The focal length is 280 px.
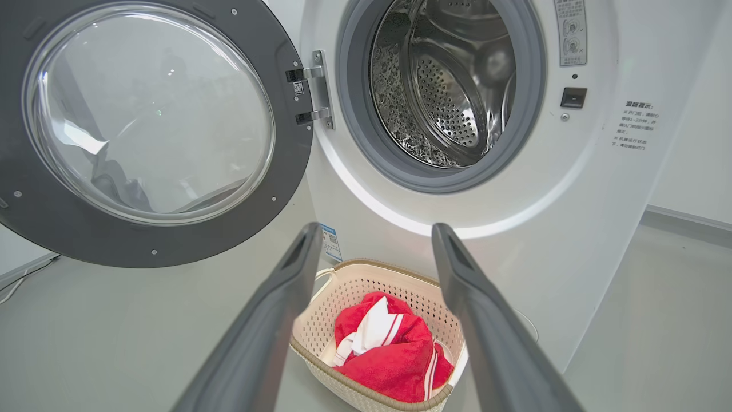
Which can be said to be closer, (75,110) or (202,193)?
(75,110)

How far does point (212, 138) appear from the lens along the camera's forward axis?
1.309 feet

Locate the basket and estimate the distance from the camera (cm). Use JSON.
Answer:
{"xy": [355, 285], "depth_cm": 58.2}

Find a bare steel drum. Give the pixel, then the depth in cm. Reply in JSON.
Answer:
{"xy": [446, 86], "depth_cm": 72.1}

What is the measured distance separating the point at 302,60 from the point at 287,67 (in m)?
0.048

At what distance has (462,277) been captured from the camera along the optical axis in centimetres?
7.7

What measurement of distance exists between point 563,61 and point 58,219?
0.600 metres

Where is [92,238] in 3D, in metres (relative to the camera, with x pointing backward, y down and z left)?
(-0.356, 0.045, 0.355)

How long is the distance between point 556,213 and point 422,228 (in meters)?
0.210

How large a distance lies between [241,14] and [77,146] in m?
0.261

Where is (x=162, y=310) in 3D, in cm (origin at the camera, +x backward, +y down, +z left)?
(-68.5, 26.2, 50.1)

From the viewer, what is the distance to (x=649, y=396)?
1.403ft

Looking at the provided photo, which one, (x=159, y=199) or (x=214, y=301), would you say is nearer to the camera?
(x=159, y=199)

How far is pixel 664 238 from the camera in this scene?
741 mm

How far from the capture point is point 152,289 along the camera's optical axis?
29.63 inches

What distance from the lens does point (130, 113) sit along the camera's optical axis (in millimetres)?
331

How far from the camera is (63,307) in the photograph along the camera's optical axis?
0.722m

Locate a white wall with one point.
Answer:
(696, 115)

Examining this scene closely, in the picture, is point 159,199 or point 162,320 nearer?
point 159,199

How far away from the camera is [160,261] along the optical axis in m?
0.419
